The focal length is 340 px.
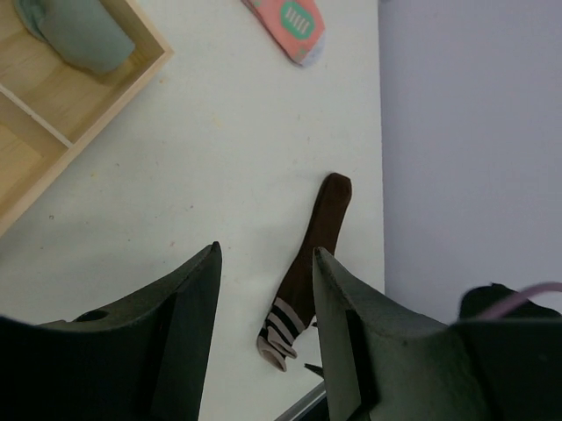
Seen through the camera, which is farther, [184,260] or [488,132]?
[488,132]

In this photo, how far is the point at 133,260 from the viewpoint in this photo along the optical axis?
295 millimetres

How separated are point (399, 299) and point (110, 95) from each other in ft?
2.239

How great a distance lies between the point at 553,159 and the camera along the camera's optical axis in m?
0.563

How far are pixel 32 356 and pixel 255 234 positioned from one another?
37.2 cm

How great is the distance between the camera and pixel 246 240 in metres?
0.402

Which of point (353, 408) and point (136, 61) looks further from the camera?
point (136, 61)

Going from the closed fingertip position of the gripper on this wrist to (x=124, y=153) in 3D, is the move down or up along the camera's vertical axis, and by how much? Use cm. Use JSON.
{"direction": "up", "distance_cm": 6.7}

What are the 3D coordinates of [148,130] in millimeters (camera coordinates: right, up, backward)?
(-117, 74, -305)

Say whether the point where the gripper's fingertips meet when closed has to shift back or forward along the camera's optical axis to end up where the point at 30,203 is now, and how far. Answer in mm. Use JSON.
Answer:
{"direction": "forward", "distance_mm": 45}

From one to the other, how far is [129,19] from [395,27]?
2.075 feet

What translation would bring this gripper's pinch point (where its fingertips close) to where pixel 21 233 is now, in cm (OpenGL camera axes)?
(-17.1, 0.3, -8.3)

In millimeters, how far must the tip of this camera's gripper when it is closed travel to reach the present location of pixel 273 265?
294

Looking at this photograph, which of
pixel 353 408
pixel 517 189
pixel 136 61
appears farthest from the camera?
pixel 517 189

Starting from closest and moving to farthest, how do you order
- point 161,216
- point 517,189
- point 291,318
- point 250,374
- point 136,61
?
point 136,61, point 161,216, point 250,374, point 291,318, point 517,189

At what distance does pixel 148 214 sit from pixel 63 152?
0.339ft

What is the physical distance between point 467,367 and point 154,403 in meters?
0.067

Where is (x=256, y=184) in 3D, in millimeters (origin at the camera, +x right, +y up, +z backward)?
(-28, 34, -415)

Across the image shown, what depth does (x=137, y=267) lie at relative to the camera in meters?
0.298

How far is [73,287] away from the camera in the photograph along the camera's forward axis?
0.847 feet

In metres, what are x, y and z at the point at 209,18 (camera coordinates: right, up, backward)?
(-0.074, 0.204, -0.358)

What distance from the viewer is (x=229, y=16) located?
0.380m

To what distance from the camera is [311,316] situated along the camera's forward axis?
18.94 inches

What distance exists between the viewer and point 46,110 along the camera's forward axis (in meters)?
0.240

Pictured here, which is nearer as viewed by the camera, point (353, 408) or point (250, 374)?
point (353, 408)

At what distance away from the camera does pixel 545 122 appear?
567 mm

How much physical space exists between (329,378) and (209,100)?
32.0 cm
